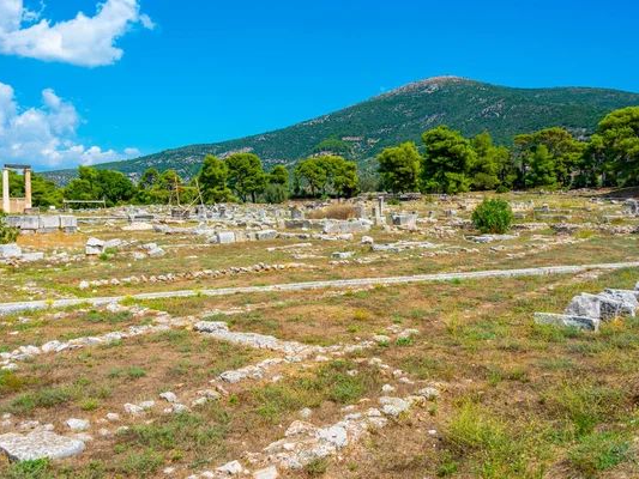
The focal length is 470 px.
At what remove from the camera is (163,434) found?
4.90m

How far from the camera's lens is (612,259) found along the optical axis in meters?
16.6

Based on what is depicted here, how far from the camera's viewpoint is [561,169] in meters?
65.4

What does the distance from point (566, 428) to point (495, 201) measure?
81.6ft

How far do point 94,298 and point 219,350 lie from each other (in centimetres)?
559

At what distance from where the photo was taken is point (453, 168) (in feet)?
204

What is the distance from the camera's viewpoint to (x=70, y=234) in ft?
88.6

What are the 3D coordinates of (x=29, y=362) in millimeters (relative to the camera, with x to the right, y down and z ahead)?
(-4457, 1887, 7190)

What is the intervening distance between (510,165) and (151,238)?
61147 mm

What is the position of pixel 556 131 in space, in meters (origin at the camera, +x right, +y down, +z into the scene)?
(33.95, -15.52, 67.26)

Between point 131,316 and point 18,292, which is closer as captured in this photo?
point 131,316

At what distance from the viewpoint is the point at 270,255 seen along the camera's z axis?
1921 centimetres

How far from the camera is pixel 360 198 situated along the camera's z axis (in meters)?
65.4

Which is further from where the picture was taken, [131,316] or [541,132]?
[541,132]

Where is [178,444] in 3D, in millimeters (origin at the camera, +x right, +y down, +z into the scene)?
(-1429, 2076, 4733)

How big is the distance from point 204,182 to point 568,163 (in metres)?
53.5

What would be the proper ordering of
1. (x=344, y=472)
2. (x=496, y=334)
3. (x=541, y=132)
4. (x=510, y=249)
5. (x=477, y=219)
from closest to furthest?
(x=344, y=472) → (x=496, y=334) → (x=510, y=249) → (x=477, y=219) → (x=541, y=132)

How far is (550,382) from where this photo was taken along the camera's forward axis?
6.09m

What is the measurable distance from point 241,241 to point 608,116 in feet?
169

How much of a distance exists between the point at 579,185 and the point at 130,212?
58.2 m

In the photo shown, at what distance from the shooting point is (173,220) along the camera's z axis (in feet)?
125

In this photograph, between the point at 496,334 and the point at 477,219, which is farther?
the point at 477,219

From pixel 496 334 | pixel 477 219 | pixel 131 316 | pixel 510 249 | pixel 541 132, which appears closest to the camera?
pixel 496 334
